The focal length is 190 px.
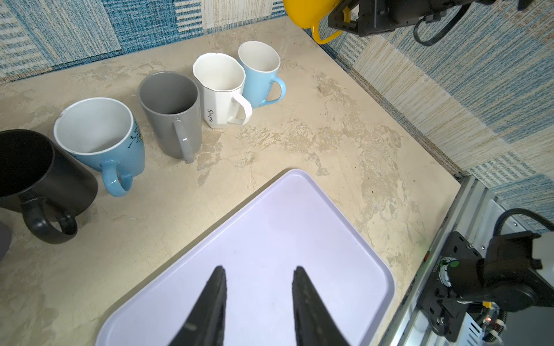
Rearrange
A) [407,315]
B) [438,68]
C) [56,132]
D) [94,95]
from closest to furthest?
1. [56,132]
2. [407,315]
3. [94,95]
4. [438,68]

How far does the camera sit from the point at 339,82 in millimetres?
570

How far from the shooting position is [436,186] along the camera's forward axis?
18.85 inches

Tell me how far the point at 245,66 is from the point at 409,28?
0.451 m

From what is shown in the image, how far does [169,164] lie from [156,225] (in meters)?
0.101

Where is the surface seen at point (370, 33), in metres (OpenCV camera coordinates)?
(0.126, -0.150, 0.232)

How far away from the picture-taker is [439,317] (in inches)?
13.18

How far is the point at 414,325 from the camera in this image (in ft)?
1.075

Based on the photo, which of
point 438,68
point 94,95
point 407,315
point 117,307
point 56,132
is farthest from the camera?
point 438,68

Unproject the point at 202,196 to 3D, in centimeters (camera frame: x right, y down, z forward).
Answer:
(-11.0, 4.8, 33.7)

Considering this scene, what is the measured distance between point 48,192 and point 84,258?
3.89 inches

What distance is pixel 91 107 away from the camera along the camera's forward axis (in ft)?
0.845

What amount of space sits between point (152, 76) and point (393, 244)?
505 millimetres

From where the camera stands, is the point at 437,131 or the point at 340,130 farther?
the point at 437,131

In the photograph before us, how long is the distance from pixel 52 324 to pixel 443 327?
0.570m

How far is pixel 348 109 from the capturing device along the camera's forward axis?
0.524 m

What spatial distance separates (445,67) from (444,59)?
16mm

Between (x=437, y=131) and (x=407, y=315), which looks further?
(x=437, y=131)

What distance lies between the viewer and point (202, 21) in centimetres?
52.4

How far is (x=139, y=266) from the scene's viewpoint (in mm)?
276

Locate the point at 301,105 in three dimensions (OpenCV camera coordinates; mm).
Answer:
(90, -146, 491)

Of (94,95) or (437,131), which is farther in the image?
(437,131)

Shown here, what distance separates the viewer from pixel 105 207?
0.296m
